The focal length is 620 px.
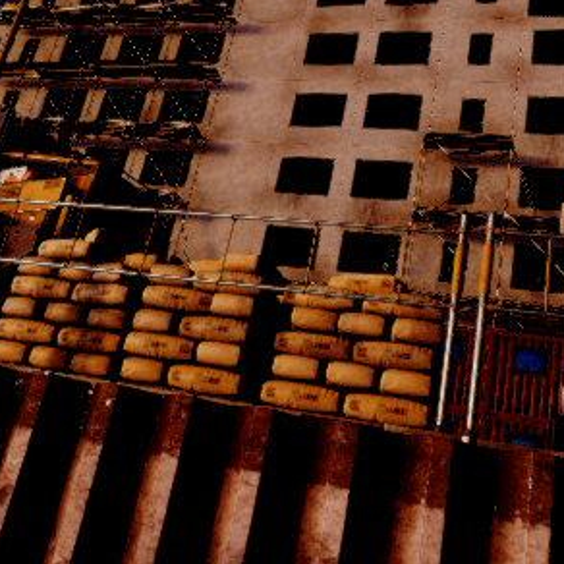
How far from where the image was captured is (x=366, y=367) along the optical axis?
453 centimetres

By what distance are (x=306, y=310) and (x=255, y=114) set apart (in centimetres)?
3080

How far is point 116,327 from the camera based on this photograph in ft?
17.3

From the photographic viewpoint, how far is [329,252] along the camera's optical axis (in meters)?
30.1

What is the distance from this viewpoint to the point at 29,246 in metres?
7.19

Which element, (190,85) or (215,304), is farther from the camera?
(190,85)

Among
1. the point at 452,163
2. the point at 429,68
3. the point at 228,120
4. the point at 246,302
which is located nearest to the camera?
the point at 246,302

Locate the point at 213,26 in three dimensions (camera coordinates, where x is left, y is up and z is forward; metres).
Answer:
(4.02, 15.27, 37.23)

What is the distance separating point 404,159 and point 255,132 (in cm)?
833

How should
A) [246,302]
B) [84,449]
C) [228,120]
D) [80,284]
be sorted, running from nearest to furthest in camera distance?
[84,449]
[246,302]
[80,284]
[228,120]

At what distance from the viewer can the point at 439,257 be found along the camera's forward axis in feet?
93.6

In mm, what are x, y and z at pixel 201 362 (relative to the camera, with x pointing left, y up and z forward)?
(610, -615, 4785)

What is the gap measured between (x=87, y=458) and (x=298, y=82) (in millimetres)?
32823

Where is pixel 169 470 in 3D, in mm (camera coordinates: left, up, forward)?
(640, -1074, 3549)

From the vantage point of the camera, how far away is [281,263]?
3558 cm

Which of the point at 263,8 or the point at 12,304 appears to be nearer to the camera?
the point at 12,304

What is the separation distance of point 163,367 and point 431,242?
25.4 metres

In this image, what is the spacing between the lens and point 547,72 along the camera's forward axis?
30376 millimetres

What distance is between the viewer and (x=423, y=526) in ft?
10.1

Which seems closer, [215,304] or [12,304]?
[215,304]

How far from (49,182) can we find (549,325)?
2349 cm

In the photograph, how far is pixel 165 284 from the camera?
5.14 meters

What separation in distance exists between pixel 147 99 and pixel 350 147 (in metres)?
12.8
